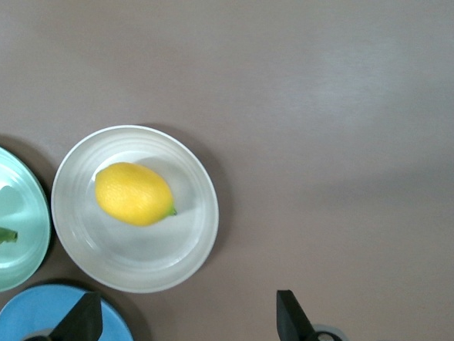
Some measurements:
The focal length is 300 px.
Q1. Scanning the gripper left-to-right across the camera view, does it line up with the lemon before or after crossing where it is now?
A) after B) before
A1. B

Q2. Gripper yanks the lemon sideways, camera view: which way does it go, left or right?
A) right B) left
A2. A

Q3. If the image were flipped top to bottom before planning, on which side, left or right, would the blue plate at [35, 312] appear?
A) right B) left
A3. B

